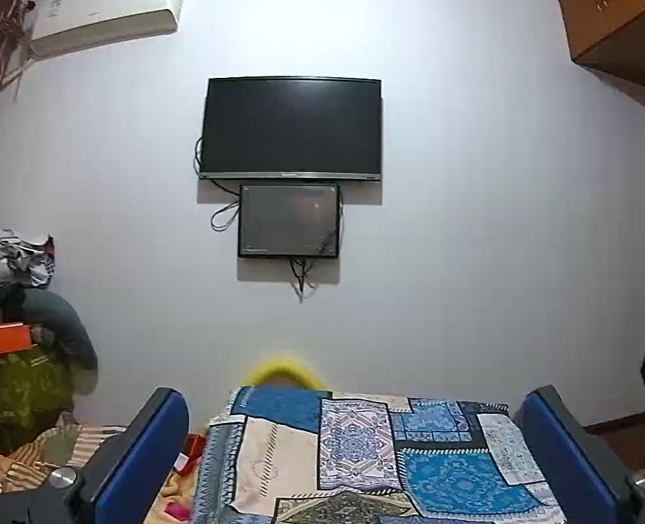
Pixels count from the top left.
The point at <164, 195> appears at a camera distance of 1.6 meters.
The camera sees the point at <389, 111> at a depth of 1.6 meters.
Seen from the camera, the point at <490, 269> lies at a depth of 1.7 meters.
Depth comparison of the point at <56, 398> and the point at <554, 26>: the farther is the point at <554, 26>.
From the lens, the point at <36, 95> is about 1.6 meters away.
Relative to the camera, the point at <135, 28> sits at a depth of 1.6 meters.
